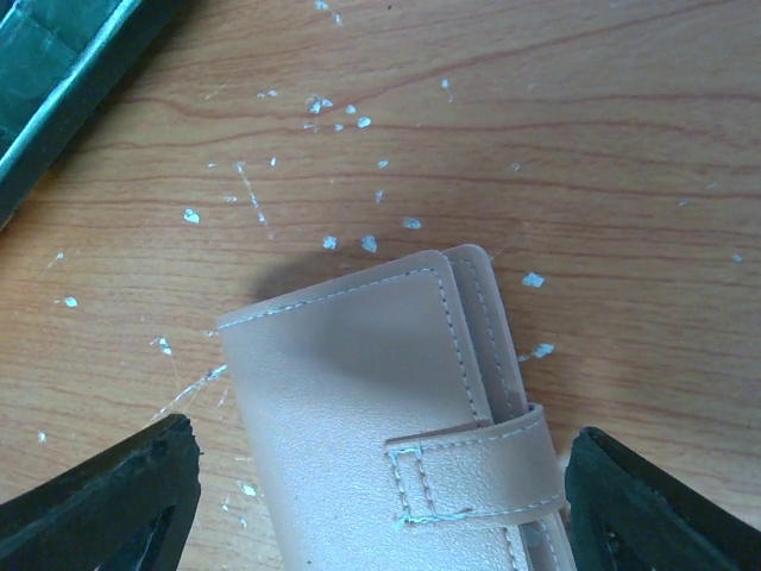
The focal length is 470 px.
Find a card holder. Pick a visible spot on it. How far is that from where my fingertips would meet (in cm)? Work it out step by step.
Where the fingertips would meet: pixel (387, 441), depth ≈ 9.6 cm
Card holder: pixel (402, 446), depth ≈ 10.6 cm
Forward = object depth - fingertip depth = 10.6 - 9.6 = 1.0 cm
Right of the fingertips ≈ 0.4 cm
Down from the fingertips ≈ 0.5 cm
Distance = √(forward² + right² + down²) = √(1.0² + 0.4² + 0.5²) = 1.2 cm
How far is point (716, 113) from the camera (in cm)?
10.0
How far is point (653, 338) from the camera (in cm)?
10.7
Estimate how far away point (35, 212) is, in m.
0.181
